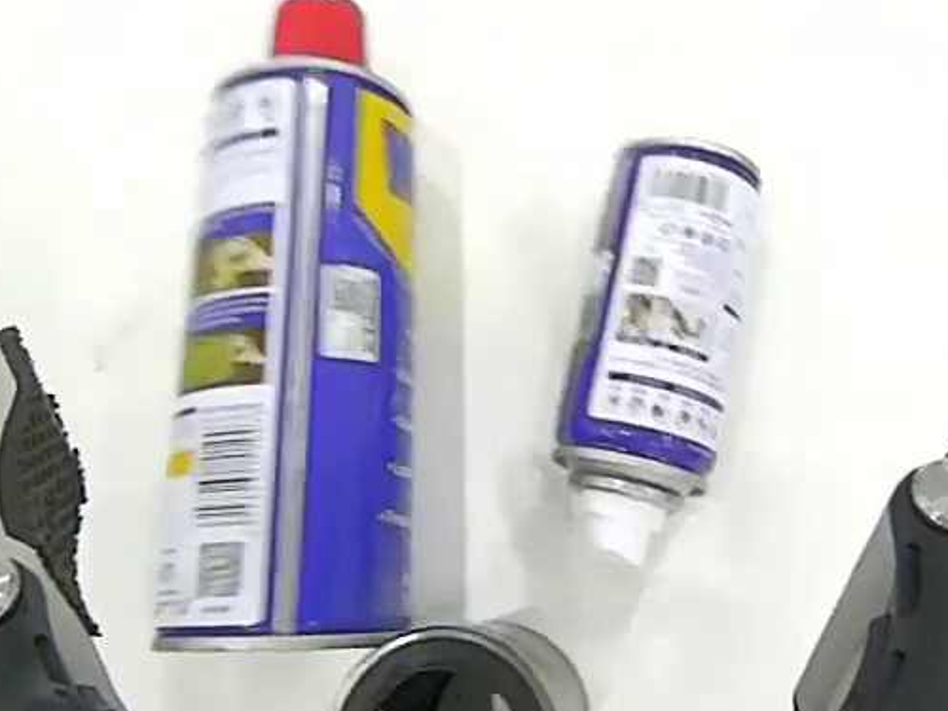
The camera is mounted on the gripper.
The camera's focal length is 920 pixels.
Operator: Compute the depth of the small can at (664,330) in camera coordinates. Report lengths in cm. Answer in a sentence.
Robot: The camera is separated from the small can at (664,330) by 23.9 cm.
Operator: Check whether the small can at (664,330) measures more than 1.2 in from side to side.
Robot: Yep
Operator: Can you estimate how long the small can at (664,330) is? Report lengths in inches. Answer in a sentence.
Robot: The longest measurement of the small can at (664,330) is around 4.5 in.
